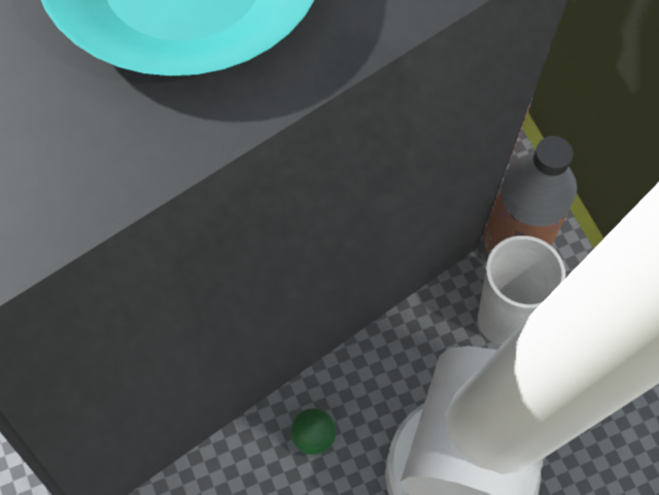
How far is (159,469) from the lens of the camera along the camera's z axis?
94.7cm

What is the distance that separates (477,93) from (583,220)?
1122 mm

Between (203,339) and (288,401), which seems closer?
(203,339)

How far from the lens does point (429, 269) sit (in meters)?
1.008

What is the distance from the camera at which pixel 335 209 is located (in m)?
0.743

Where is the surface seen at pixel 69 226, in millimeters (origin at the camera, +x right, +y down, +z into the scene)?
(-135, -11, 572)

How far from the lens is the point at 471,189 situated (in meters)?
0.901

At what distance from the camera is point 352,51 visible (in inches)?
24.62

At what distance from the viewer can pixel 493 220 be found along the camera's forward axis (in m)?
0.997

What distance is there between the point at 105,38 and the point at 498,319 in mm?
477

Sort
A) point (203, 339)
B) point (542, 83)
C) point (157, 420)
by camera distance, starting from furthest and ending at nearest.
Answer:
point (542, 83) > point (157, 420) > point (203, 339)

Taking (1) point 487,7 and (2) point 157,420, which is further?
(2) point 157,420

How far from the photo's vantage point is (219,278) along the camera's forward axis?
2.319 feet

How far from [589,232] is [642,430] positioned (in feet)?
2.814

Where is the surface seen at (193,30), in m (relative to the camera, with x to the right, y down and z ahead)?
(-0.077, -0.122, 0.623)

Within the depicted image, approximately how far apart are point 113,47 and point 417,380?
1.638ft

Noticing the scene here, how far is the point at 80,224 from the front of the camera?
57.2 cm
